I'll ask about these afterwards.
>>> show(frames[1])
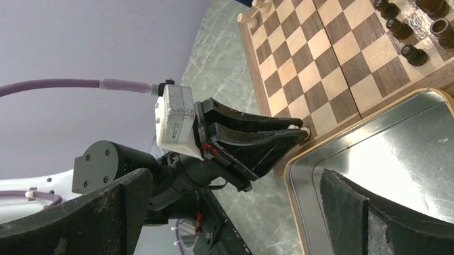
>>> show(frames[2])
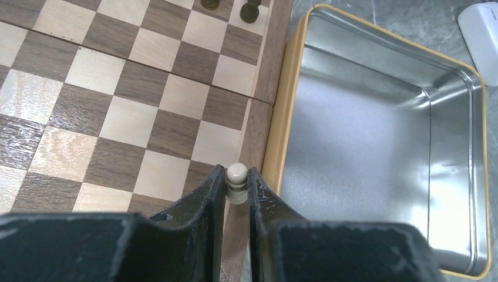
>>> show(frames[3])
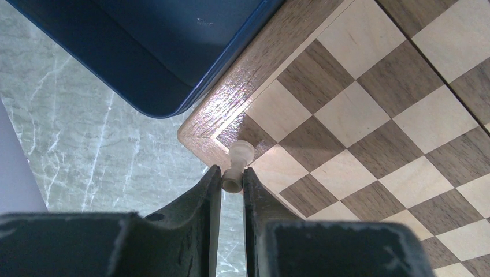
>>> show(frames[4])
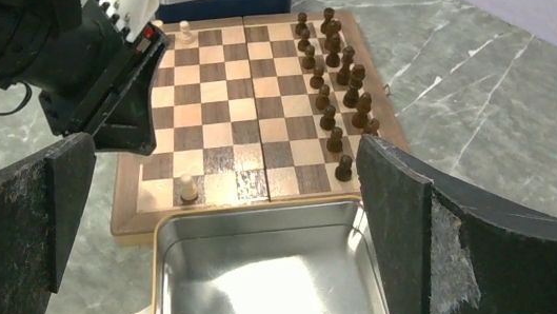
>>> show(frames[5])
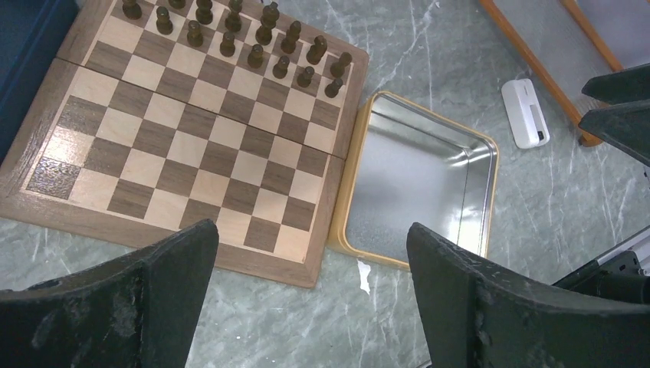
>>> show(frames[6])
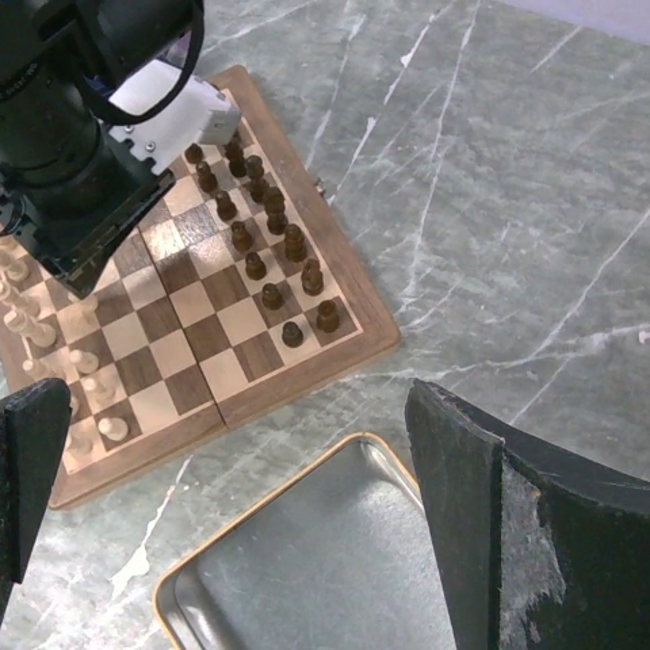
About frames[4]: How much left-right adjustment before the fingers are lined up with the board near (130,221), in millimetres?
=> 95 millimeters to the left
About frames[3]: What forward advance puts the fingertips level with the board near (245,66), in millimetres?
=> 42 millimeters
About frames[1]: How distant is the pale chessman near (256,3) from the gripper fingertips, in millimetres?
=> 364 millimeters
